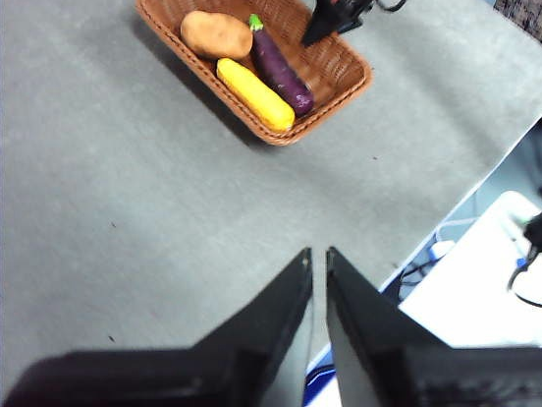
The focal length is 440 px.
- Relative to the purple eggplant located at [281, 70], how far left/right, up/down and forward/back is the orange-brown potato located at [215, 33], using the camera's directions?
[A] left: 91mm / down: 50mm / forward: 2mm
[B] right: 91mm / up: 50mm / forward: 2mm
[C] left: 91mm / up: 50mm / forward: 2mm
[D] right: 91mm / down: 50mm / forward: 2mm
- [C]
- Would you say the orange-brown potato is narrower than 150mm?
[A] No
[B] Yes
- [B]
